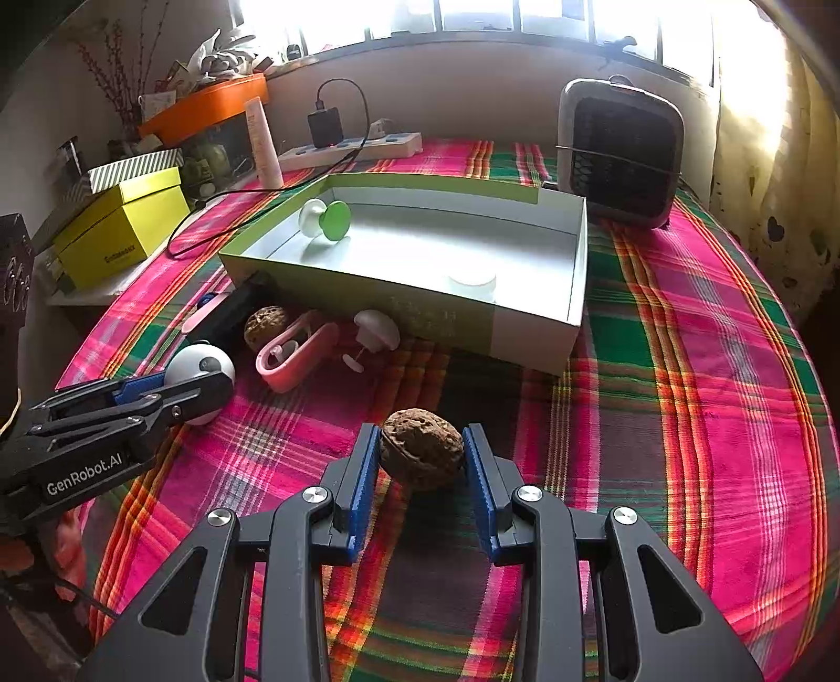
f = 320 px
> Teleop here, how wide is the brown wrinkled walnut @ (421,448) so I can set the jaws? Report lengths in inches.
roughly 1.2 inches
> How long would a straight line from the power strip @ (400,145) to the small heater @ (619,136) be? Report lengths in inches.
roughly 12.1 inches
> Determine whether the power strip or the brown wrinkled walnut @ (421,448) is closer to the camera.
the brown wrinkled walnut
